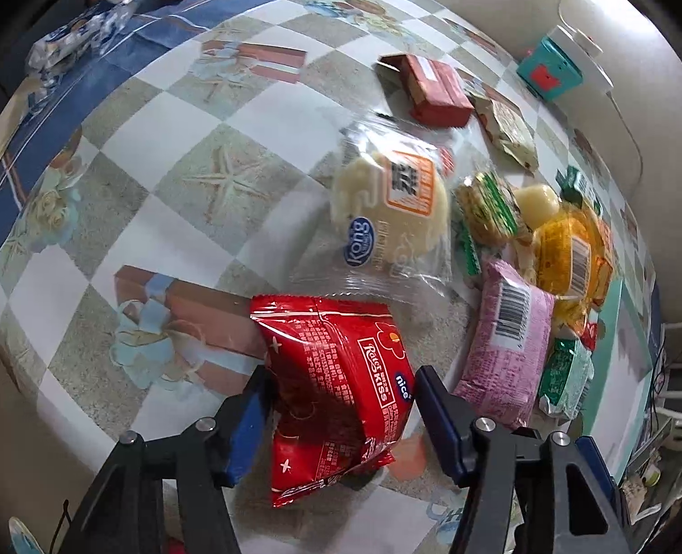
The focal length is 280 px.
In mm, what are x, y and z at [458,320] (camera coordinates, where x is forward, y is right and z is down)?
(157, 72, 25)

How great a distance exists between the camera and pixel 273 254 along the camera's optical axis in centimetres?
13.6

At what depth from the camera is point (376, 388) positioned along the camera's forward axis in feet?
0.309

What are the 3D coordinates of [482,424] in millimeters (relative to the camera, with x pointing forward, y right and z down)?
(68, 43, 44)

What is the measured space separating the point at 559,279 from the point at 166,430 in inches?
10.51

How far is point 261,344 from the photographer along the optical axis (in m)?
0.126

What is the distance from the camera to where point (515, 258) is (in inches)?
7.06

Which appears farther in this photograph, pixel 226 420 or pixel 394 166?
pixel 394 166

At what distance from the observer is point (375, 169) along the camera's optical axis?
10.8 centimetres

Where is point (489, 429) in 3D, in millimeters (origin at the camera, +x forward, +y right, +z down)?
(65, 45, 45)

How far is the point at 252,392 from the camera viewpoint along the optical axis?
3.46 inches

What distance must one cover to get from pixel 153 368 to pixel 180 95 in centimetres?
17.5

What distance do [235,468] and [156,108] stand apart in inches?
8.16

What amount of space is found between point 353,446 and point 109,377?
0.421 feet

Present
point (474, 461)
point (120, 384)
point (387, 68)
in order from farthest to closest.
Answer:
1. point (387, 68)
2. point (120, 384)
3. point (474, 461)

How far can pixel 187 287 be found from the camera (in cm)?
12.2

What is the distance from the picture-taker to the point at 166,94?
134 mm

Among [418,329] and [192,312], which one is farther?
[418,329]

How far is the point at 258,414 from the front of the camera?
0.086 metres

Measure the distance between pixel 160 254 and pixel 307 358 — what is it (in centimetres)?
9.6

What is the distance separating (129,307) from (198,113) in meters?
0.124

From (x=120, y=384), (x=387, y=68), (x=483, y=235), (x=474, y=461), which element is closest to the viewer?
(x=474, y=461)

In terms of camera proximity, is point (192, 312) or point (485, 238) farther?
point (485, 238)
